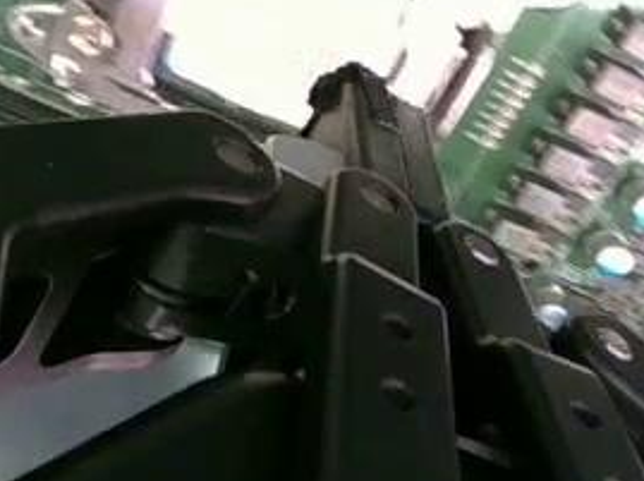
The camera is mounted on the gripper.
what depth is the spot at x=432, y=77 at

Approximately 198 millimeters

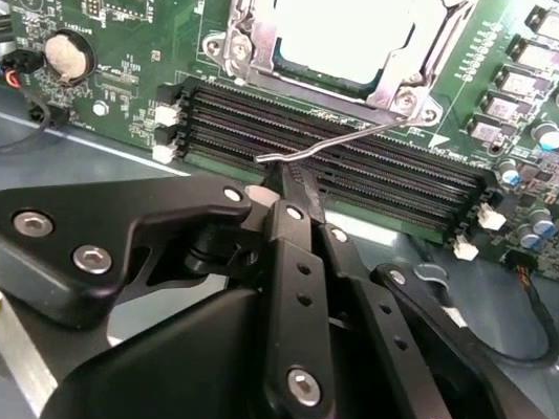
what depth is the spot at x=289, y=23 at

Approximately 157 millimeters

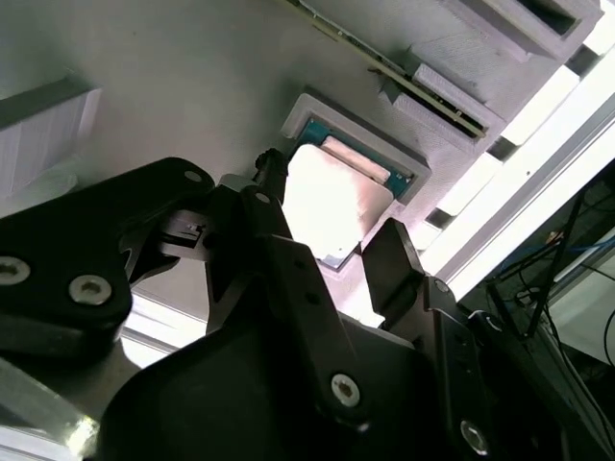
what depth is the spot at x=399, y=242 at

Approximately 141 millimeters

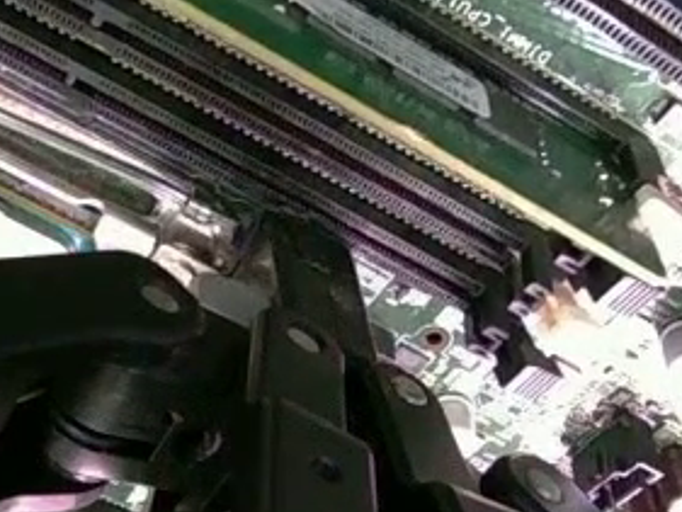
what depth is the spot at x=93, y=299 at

Approximately 104 millimeters

